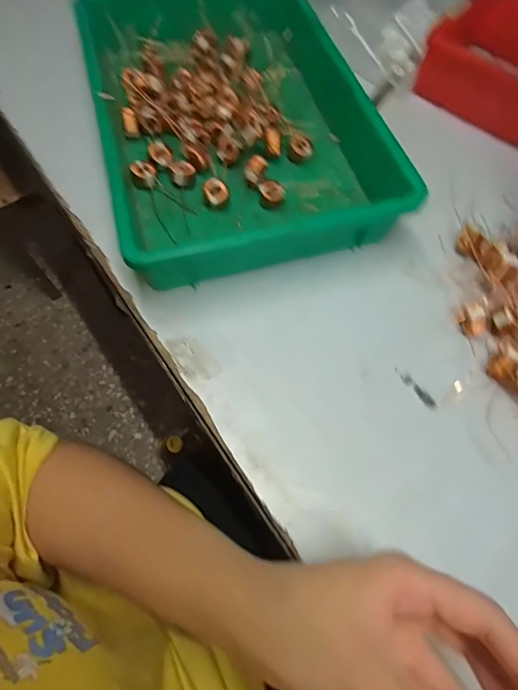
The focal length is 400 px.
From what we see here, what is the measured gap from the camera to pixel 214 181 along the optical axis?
1.216 ft

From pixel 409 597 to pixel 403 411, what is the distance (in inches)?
5.84

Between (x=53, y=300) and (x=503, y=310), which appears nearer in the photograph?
(x=503, y=310)

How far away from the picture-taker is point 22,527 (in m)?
0.253

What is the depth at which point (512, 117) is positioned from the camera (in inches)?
16.62

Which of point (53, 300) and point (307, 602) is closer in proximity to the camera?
point (307, 602)

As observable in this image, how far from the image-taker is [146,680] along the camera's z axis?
0.238m

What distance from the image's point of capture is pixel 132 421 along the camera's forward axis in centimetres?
102.0

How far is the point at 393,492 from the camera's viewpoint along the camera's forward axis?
0.279 meters

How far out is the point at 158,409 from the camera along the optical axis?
1029mm

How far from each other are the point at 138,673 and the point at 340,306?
11.23 inches

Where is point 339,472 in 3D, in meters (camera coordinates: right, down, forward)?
(0.059, 0.093, 0.291)

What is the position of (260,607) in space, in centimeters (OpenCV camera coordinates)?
(0.0, 12.5, 18.9)

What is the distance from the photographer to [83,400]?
1031mm

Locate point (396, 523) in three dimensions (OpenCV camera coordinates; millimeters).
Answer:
(93, 120, 269)

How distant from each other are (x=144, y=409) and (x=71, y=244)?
1.726 feet

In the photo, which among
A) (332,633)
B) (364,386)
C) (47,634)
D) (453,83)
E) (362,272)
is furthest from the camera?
(453,83)

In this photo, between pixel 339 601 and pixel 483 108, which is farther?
pixel 483 108

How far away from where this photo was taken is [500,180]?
0.414m

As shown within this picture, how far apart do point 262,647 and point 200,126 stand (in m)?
0.429

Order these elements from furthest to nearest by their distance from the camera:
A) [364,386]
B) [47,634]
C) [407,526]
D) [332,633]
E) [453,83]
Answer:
1. [453,83]
2. [364,386]
3. [407,526]
4. [47,634]
5. [332,633]

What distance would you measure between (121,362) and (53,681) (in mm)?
990

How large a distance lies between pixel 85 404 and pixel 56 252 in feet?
1.544
